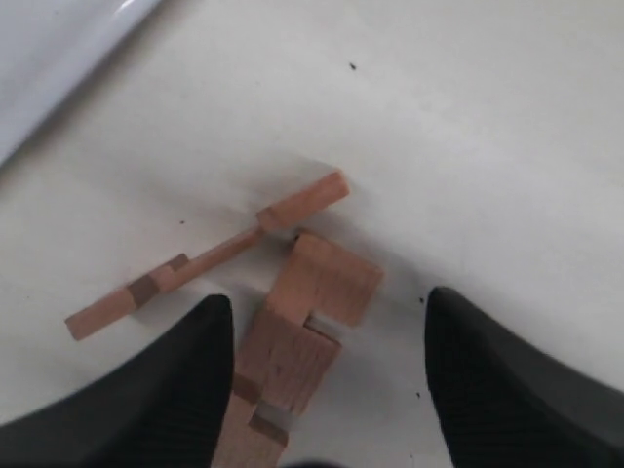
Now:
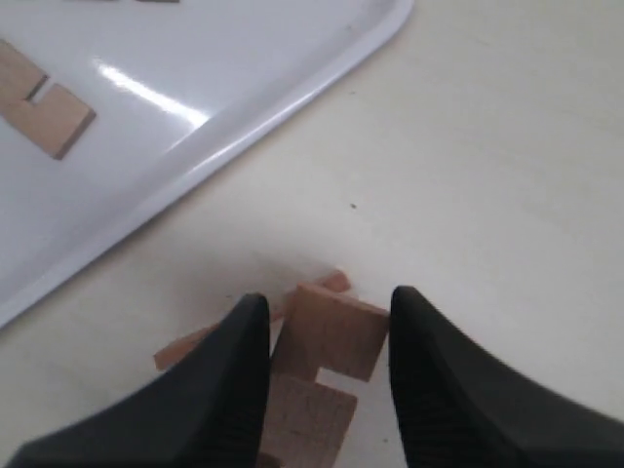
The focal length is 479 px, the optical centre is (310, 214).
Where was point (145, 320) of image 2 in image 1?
[74, 265]
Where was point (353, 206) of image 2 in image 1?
[353, 66]
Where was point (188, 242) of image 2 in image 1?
[113, 149]
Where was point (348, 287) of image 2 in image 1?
[347, 192]
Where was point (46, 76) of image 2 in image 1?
out of view
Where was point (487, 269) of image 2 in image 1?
[571, 143]
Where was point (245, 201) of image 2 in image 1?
[186, 77]
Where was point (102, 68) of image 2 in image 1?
out of view
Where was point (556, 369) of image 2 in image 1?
out of view
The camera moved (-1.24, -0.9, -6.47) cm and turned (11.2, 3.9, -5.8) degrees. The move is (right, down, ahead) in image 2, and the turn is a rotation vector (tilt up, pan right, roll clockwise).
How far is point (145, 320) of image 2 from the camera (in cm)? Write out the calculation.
Match in image 1: (74, 265)
Lens distortion: small
Without the rotation = (74, 265) rotated by (-11.2, -3.9, 5.8) degrees = (13, 338)
Shift in x = 13 - 145 = -132 px
Pixels from centre = 13 - 310 = -297 px
Depth = (focal length × move right - pixels from centre × move ahead) / shift = (479 × (-1.24) - (-297) × (-6.47)) / (-132) = (-593.96 - 1921.59) / (-132) = -2515.55 / (-132) = 19.1 cm
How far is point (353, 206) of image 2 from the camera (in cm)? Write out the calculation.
Match in image 1: (353, 66)
Lens distortion: small
Without the rotation = (353, 66) rotated by (-11.2, -3.9, 5.8) degrees = (329, 167)
Shift in y = 167 - 206 = -39 px
Pixels from centre = 167 - 214 = -47 px
Depth = (focal length × move down - pixels from centre × move ahead) / shift = (479 × (-0.9) - (-47) × (-6.47)) / (-39) = (-431.1 - 304.09) / (-39) = -735.19 / (-39) = 18.9 cm
